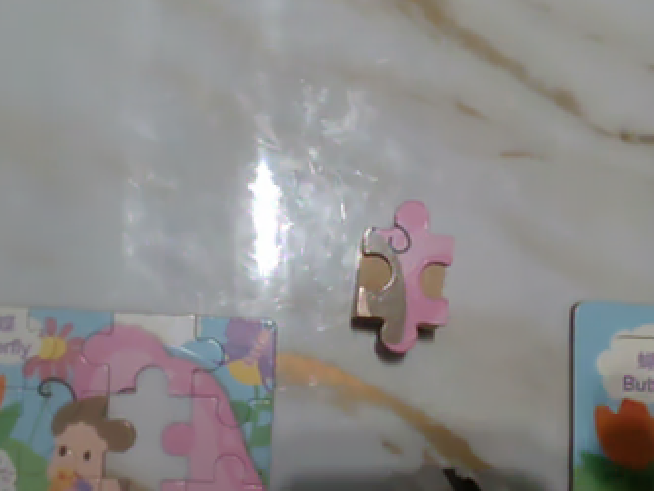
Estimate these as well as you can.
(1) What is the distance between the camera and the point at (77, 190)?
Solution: The depth is 32.7 cm.
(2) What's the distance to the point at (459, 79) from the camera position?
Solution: Around 33.5 cm.
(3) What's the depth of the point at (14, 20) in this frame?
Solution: Depth: 33.3 cm.
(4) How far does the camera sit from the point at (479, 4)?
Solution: About 33.8 cm.
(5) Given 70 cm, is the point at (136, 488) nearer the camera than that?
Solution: yes
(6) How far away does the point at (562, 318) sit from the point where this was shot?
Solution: 32.7 cm or so.
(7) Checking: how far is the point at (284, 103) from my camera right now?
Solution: Roughly 33.3 cm from the viewpoint.
